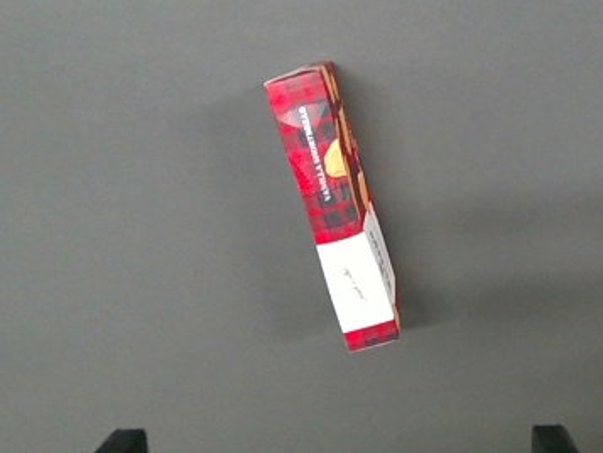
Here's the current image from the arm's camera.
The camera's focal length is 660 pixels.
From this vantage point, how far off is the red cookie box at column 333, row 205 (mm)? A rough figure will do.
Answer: 480 millimetres
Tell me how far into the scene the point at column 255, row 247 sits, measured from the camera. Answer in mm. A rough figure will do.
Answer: 601 millimetres
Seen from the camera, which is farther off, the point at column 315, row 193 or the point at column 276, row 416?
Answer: the point at column 276, row 416
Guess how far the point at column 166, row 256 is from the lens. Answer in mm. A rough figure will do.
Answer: 613 millimetres
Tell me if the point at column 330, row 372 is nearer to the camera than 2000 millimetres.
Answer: yes
